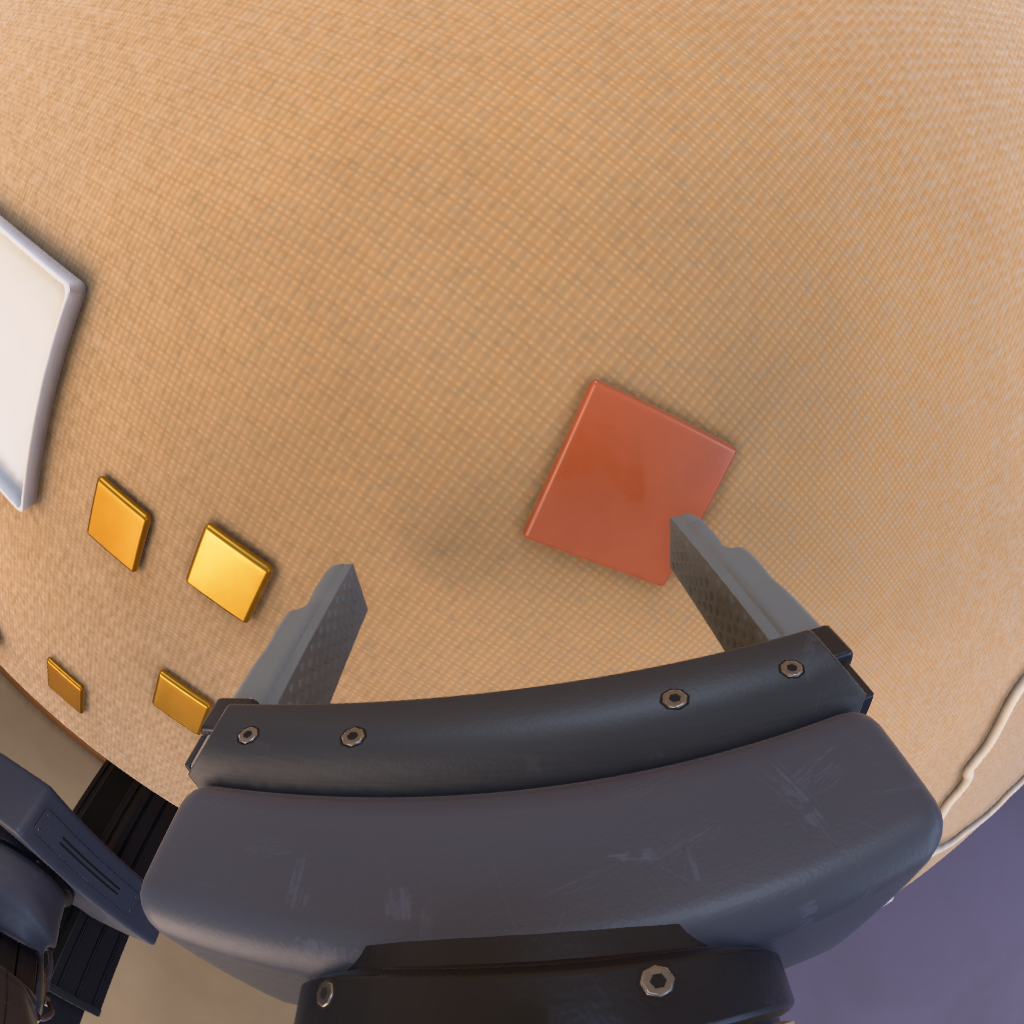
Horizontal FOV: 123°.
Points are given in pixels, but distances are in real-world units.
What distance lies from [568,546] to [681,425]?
0.067m

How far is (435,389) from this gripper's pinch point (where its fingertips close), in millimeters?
73

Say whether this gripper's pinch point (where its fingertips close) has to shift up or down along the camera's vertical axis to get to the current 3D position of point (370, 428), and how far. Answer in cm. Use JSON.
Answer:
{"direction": "up", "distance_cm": 5.2}

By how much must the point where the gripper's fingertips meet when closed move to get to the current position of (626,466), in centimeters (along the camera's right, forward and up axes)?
(4.4, 2.1, 3.7)

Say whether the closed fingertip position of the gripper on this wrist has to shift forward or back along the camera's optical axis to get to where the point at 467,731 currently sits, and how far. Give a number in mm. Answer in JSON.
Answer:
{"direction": "back", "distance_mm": 96}

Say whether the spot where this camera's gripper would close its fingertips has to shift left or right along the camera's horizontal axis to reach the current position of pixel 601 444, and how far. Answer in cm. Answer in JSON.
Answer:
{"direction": "right", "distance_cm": 3.4}

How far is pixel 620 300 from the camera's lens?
164mm

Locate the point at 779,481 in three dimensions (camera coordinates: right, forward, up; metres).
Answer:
(0.121, 0.193, 0.014)

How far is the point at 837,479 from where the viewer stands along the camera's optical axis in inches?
7.60

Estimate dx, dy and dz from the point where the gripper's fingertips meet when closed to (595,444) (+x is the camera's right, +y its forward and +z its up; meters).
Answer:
(0.031, 0.017, 0.045)

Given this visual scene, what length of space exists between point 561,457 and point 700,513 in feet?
0.215

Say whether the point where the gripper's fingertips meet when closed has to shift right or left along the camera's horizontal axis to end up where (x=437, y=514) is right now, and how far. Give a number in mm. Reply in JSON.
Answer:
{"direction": "left", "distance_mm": 31}

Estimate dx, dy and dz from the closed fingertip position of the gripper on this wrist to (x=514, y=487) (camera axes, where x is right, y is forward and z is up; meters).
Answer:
(0.000, 0.028, 0.029)

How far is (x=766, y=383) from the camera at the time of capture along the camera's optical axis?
0.579 ft

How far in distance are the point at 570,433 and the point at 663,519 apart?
0.178 ft

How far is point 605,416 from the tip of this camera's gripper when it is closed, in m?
0.066

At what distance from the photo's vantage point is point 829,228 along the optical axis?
0.150 metres

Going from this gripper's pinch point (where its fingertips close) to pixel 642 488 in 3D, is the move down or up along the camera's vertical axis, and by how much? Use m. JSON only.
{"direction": "up", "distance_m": 0.028}

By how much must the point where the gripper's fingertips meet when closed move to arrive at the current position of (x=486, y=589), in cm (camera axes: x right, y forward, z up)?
(-1.2, 4.5, -1.5)

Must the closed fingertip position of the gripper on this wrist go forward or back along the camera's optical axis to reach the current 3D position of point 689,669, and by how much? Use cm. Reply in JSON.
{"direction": "back", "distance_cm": 9.2}
